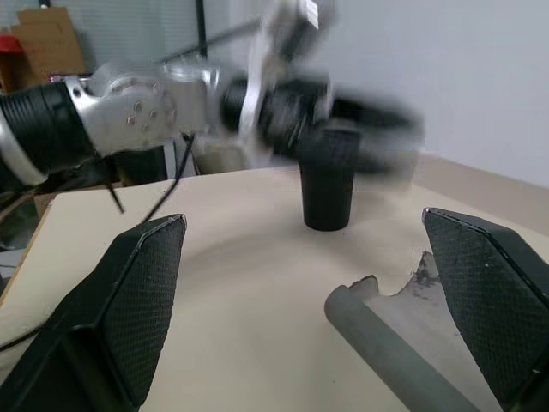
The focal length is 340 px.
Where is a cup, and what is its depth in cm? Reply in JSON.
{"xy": [328, 188], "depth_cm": 40.0}
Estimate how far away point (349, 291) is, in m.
0.264
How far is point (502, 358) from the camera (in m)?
0.067
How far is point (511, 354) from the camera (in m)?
0.065
